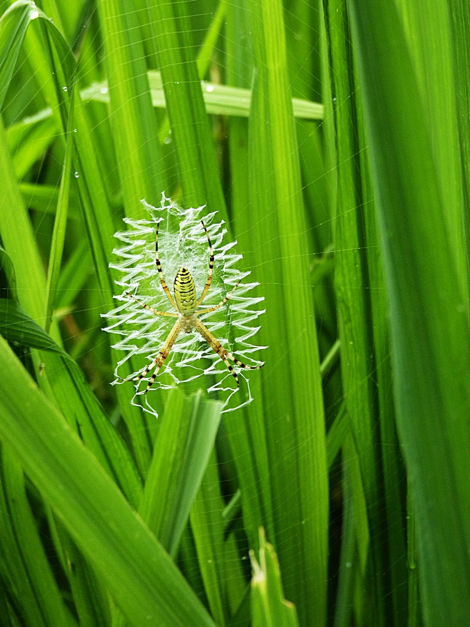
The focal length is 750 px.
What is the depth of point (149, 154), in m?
0.117
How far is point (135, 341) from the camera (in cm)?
12.8
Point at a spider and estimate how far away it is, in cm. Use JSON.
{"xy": [187, 315], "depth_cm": 16.3}
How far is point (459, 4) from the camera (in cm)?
10.2
